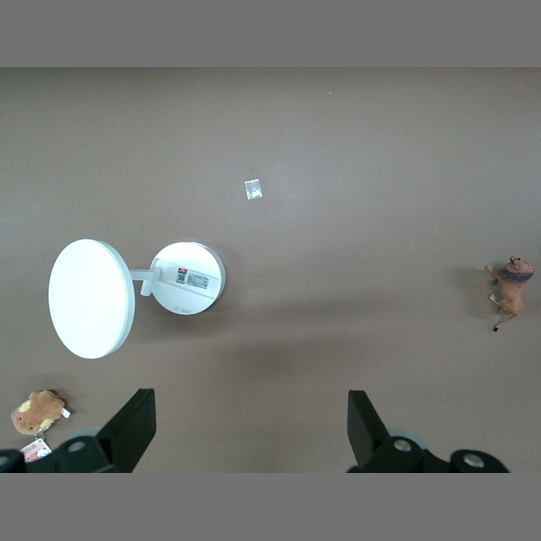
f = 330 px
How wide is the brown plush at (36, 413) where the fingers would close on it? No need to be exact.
roughly 6 centimeters
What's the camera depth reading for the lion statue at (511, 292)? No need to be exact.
roughly 50 centimeters
